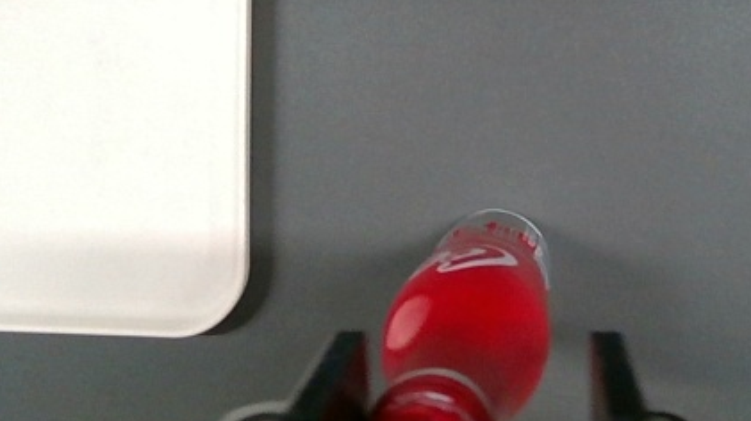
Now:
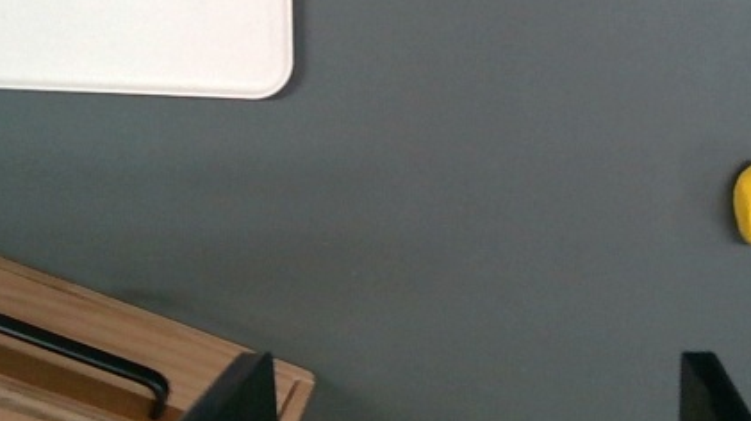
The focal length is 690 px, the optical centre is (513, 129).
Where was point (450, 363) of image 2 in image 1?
out of view
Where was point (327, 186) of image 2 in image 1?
out of view
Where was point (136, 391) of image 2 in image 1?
out of view
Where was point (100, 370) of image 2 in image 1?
out of view
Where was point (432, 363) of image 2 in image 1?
out of view
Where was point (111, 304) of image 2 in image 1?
out of view
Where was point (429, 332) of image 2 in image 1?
out of view
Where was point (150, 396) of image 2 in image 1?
out of view
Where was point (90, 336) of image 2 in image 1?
out of view
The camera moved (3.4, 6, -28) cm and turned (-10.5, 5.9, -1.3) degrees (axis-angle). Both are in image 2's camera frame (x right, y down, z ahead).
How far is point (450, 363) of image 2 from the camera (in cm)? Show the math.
In image 1: out of view, so can't triangulate
Estimated depth ≈ 66.1 cm
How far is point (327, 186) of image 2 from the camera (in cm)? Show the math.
In image 1: out of view, so can't triangulate
Estimated depth ≈ 61.8 cm
